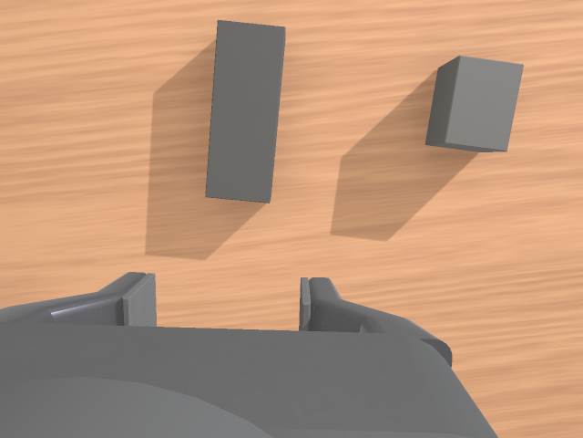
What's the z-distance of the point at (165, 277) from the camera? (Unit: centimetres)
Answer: I'd say 38 centimetres.
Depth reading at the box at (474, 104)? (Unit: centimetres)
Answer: Roughly 31 centimetres.
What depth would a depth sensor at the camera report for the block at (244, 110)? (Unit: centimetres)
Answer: The camera is 33 centimetres from the block at (244, 110).
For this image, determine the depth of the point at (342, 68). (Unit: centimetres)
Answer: The point at (342, 68) sits about 35 centimetres away.
